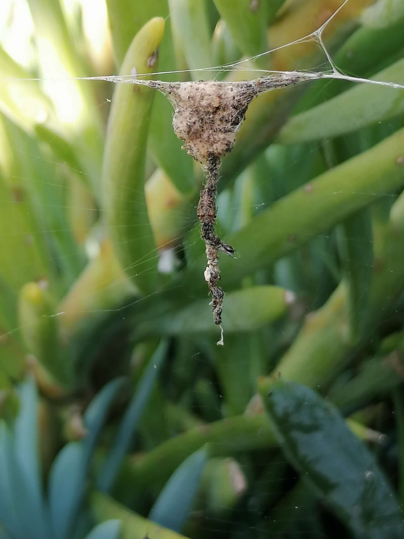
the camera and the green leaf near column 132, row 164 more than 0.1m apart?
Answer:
Yes.
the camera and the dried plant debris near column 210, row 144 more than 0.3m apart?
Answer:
No.
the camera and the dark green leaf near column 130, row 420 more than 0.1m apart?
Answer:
Yes.
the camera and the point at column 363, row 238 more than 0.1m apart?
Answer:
Yes.
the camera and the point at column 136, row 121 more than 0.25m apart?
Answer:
No.
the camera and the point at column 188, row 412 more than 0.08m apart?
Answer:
Yes.
